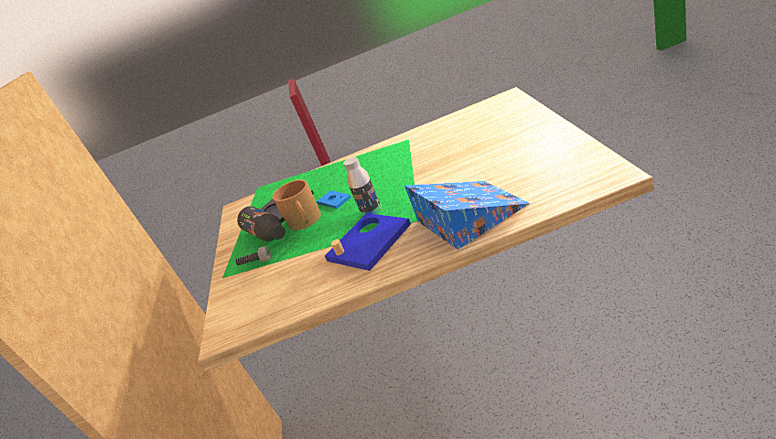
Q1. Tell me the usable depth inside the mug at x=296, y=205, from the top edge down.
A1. 78 mm

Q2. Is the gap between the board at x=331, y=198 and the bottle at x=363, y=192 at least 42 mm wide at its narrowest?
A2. yes

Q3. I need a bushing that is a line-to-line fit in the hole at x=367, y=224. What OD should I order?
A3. 49 mm

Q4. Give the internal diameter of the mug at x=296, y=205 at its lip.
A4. 72 mm

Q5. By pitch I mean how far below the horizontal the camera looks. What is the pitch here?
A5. 31 degrees

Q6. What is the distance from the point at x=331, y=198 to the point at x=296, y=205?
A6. 133 mm

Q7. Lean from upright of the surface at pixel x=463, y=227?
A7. 0 degrees

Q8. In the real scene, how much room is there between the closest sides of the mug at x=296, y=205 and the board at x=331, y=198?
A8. 17 mm

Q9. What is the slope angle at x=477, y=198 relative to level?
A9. 27 degrees

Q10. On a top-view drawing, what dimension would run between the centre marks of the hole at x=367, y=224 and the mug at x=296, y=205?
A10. 199 mm

